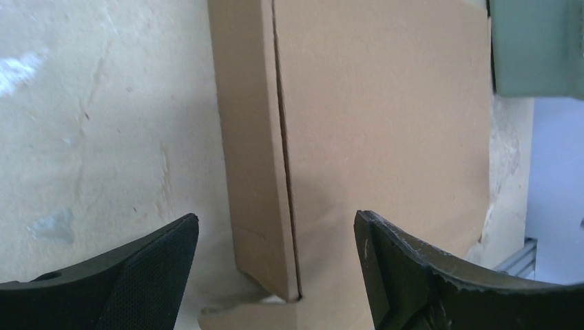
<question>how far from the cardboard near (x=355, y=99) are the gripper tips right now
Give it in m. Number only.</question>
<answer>0.079</answer>
